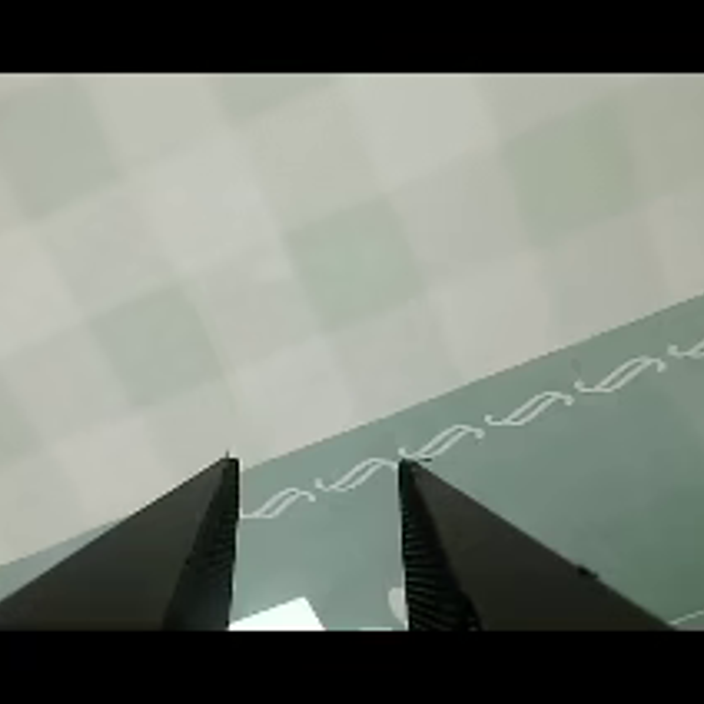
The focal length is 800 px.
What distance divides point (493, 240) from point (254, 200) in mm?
83

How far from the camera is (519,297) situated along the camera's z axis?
0.932ft

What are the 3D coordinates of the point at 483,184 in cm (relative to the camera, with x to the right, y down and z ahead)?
(4.4, -5.6, 27.0)

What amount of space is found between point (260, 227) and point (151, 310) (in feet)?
0.17

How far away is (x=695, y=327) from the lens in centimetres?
28.8

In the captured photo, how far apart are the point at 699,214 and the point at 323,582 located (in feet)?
0.66

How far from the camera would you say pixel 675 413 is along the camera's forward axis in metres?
0.30

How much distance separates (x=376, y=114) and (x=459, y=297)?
69mm

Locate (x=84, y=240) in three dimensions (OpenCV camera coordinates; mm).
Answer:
(-93, -39, 277)

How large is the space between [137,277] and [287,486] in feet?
0.33

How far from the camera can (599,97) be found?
0.26 m

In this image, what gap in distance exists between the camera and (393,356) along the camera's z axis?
0.29 meters

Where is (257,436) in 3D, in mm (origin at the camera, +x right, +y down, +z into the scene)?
(-36, 32, 305)

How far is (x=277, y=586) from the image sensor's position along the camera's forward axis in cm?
33.0

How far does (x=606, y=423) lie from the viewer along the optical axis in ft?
0.99

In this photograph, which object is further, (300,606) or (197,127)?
(300,606)

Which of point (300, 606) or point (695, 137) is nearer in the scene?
point (695, 137)

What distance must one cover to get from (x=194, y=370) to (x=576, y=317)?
0.459 ft

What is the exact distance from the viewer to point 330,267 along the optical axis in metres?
0.28

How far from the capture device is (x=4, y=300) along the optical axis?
284 mm
